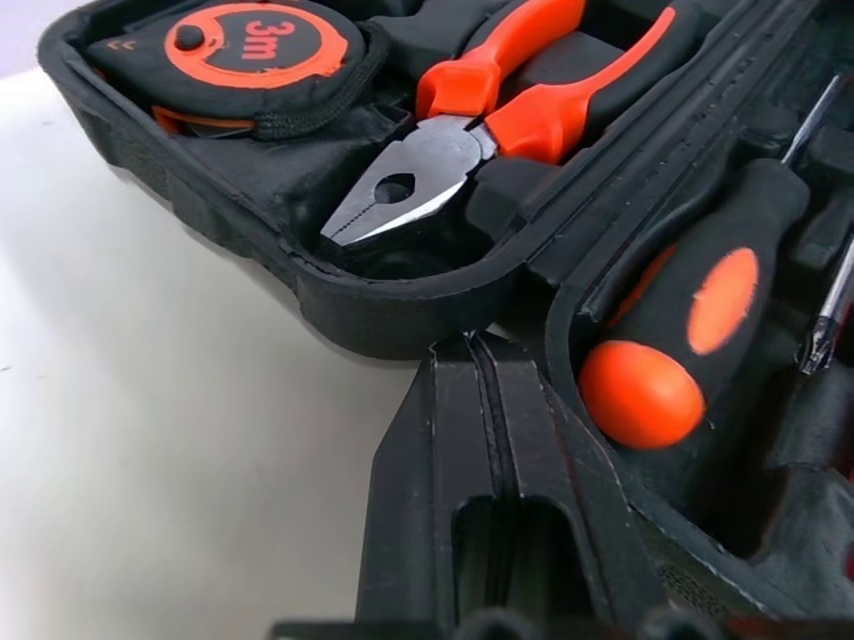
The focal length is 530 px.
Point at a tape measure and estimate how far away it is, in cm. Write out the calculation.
Location: (218, 66)
Endpoints: (128, 94), (359, 30)
Apparent size = √((359 − 128)² + (94 − 30)²) = 240 px
Real size ≈ 5.7 cm
Distance = focal length × real size / apparent size = 530 × 5.7 / 240 = 12.6 cm
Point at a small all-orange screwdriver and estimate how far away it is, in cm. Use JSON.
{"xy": [683, 330], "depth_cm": 9.1}
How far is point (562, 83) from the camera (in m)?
0.13
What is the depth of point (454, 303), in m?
0.09
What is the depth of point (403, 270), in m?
0.11
